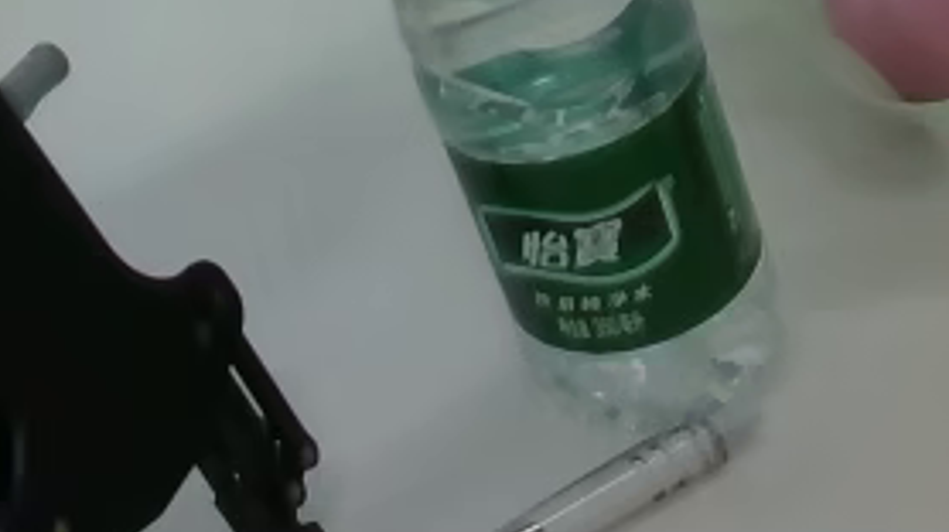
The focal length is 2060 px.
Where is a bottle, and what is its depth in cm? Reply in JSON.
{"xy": [544, 11], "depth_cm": 40.7}
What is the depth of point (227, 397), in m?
0.407
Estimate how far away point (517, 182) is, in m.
0.426
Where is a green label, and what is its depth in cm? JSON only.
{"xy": [629, 240], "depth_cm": 43.0}
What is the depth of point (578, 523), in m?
0.439
